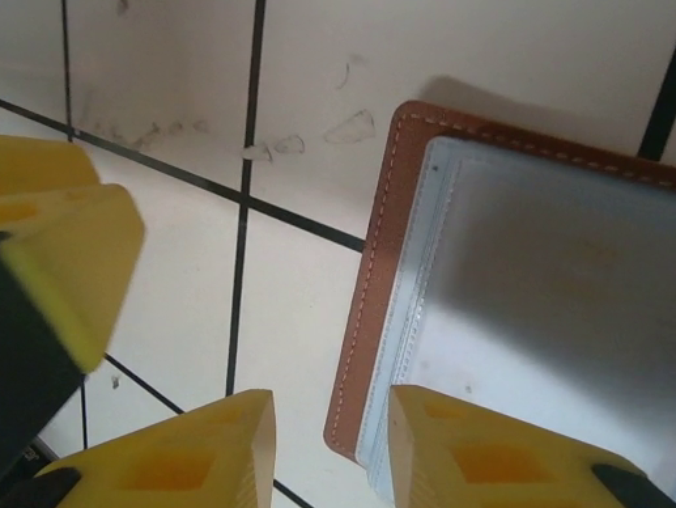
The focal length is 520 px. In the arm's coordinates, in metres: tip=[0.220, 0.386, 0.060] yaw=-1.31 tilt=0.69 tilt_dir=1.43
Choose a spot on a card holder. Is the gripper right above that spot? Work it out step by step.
Card holder: at (556, 272)
Spot straight below the gripper: (422, 344)
Error right in the image ≈ 0.028 m
Error up in the image ≈ 0.023 m
Image right, in the arm's axes = (cos(yaw), sin(yaw)) = (cos(-1.31), sin(-1.31)) = (0.258, -0.966)
Image up, in the arm's axes = (-sin(yaw), cos(yaw)) = (0.966, 0.258)
Move = error right × image right + error up × image up = 0.028 × (0.258, -0.966) + 0.023 × (0.966, 0.258) = (0.029, -0.021) m
New position = tip + move = (0.220, 0.386) + (0.029, -0.021) = (0.249, 0.365) m
Distance to move = √(0.029² + (-0.021)²) = 0.036 m
Lined up (within 0.02 m)? 0.036 ≥ 0.02, so no
